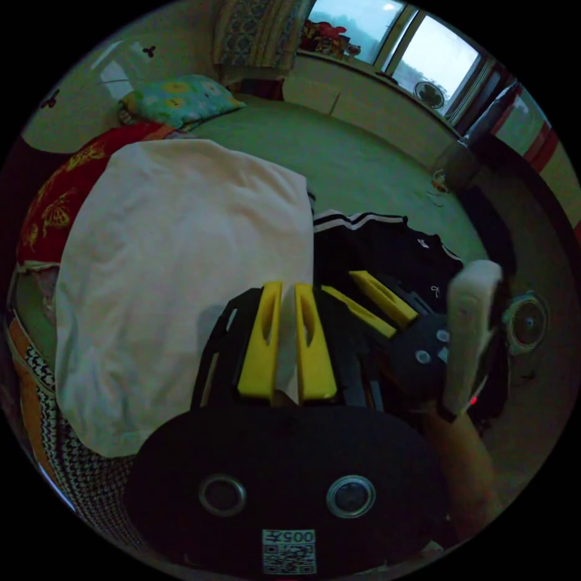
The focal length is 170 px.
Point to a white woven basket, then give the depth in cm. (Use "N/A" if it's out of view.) N/A
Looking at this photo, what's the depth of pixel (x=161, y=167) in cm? 17.0 cm.
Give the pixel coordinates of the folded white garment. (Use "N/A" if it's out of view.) (x=176, y=271)
